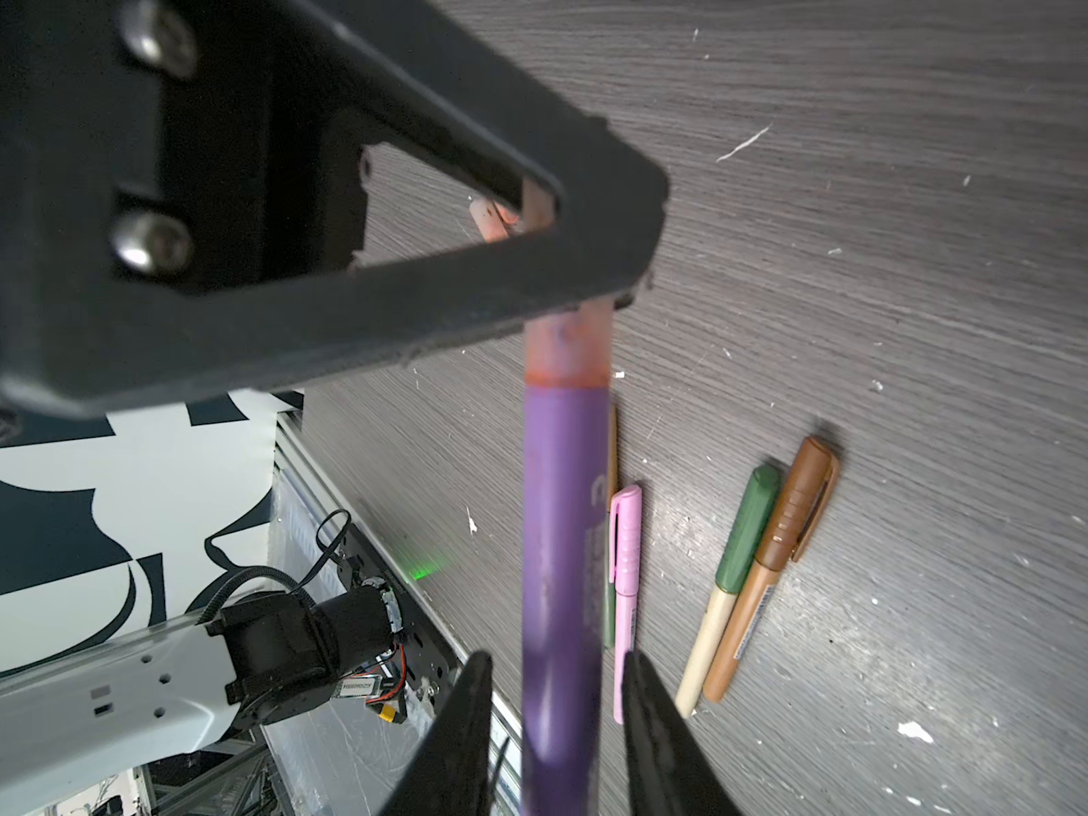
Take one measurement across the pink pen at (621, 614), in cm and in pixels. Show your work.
Actual size ≈ 14.3 cm
Opposite edges: (618, 723), (626, 488)
Size in the image = √((626 − 618)² + (723 − 488)²) = 235 px
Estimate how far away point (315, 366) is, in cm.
5.8
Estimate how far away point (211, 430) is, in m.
0.56
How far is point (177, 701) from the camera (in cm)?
29.4
